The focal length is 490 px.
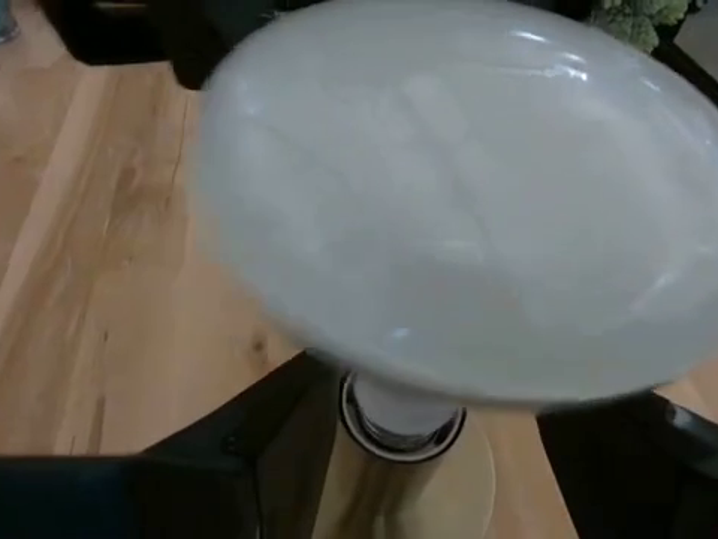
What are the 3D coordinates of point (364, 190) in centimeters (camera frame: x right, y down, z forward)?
(0.1, -1.1, 6.8)

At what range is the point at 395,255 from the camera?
6.4 centimetres

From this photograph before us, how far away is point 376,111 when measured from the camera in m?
0.073

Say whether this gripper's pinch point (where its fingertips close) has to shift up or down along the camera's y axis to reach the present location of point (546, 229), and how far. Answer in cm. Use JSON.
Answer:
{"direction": "up", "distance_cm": 2.5}

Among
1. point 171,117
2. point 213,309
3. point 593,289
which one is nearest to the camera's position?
point 593,289

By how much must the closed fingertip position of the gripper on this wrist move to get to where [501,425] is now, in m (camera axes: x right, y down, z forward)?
(0.050, 0.055, 0.118)

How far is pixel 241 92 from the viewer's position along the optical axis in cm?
7.4

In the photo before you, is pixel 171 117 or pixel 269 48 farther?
pixel 171 117

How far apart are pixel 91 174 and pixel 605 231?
32.4cm

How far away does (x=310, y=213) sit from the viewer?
67 mm

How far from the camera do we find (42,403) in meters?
0.219

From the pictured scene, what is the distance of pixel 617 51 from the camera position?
0.265 feet

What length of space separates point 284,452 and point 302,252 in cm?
2.8

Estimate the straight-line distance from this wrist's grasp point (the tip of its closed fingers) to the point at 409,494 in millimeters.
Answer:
122

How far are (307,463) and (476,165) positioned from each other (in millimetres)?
54

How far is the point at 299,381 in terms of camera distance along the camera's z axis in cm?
8.2

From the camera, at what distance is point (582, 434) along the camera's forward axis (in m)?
0.080

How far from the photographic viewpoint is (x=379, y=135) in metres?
0.071

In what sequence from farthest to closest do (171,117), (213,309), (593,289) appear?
(171,117) > (213,309) > (593,289)

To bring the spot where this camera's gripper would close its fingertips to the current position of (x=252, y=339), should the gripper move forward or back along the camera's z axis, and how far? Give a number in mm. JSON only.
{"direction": "forward", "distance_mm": 139}

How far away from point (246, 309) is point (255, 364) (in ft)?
0.109

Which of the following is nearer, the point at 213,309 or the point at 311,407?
the point at 311,407

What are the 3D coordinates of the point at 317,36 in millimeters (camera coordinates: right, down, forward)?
(-6, -37, 78)

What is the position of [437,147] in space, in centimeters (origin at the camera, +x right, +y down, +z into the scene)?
(1.2, -1.8, 7.1)

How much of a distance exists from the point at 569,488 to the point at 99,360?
0.218 metres

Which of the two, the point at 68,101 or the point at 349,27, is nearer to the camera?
the point at 349,27

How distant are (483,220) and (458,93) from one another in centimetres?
2.2
